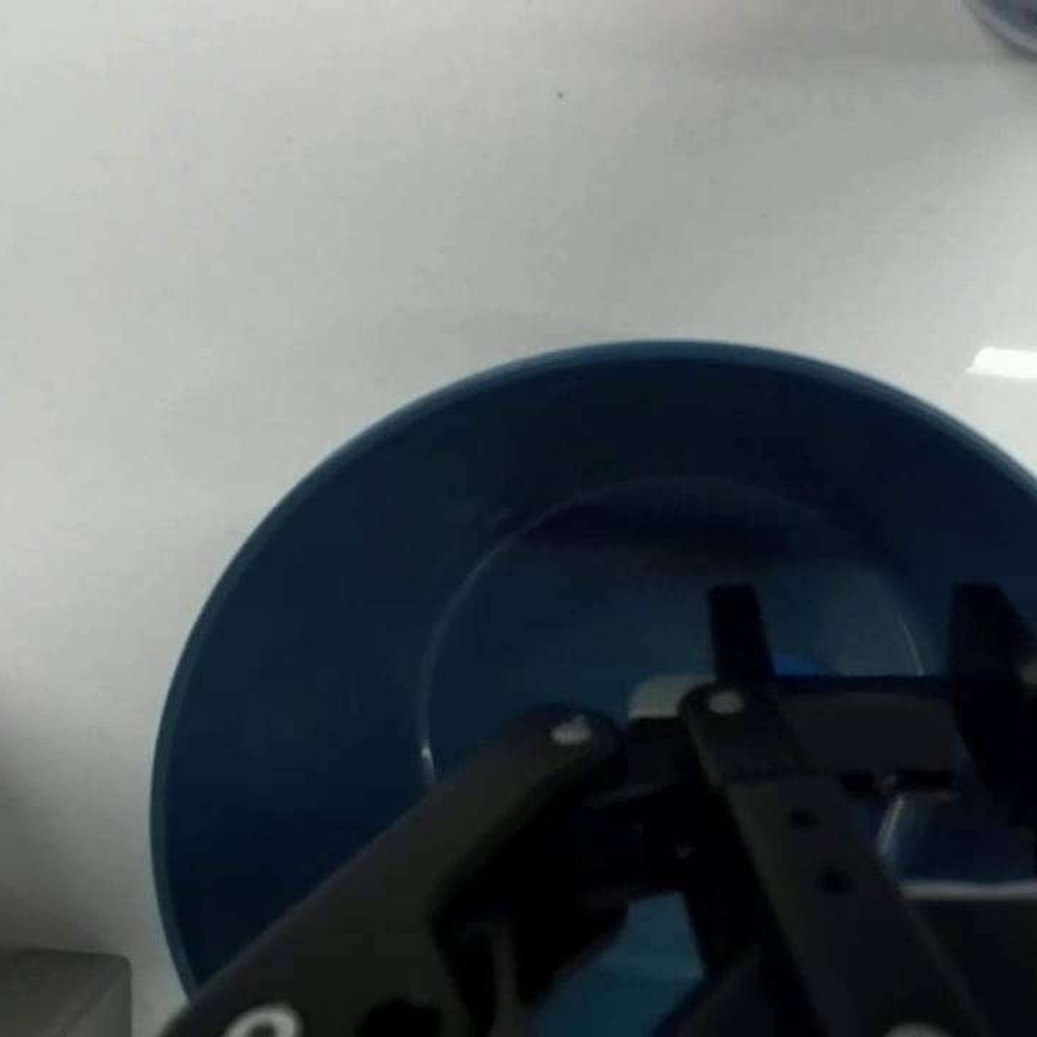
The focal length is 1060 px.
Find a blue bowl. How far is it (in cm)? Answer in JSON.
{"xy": [473, 578], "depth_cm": 23.0}
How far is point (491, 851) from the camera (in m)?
0.10
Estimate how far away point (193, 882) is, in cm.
18.4
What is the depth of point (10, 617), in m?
0.24
